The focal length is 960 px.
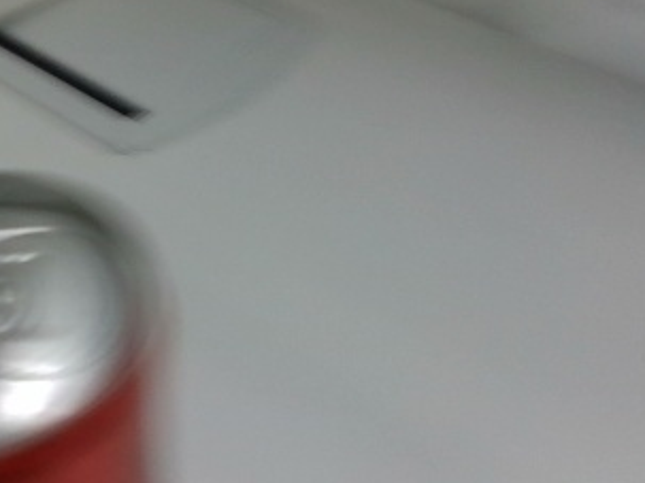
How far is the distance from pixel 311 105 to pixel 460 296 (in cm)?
11.2

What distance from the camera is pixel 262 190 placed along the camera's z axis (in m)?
0.359

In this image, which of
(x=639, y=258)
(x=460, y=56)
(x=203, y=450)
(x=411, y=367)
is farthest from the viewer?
(x=460, y=56)

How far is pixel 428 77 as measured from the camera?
1.379 ft

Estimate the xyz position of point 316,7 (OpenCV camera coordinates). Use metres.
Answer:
(-0.004, -0.107, 0.450)

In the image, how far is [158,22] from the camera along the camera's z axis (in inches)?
17.01

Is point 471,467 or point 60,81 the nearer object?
point 471,467

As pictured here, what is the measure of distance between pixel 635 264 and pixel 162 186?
0.557 feet

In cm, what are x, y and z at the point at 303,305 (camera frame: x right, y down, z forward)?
(-0.6, 2.1, 32.2)

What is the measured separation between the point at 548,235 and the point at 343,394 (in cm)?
10.7

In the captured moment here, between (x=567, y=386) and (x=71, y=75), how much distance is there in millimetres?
234

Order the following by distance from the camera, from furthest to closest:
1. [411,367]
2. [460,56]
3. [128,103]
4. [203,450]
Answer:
[460,56] → [128,103] → [411,367] → [203,450]

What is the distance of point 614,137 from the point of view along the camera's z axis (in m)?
0.403

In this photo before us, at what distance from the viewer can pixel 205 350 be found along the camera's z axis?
30.4 cm

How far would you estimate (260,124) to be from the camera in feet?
1.268

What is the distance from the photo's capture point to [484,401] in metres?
0.303

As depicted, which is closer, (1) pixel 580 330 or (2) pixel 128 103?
(1) pixel 580 330

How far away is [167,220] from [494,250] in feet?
0.383

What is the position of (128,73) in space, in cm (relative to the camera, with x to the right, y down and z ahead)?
(-8.2, -7.1, 40.4)

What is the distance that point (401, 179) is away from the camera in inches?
14.67

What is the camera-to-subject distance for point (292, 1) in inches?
17.85

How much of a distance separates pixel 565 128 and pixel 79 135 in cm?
19.4

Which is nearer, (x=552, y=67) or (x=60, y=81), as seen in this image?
(x=60, y=81)
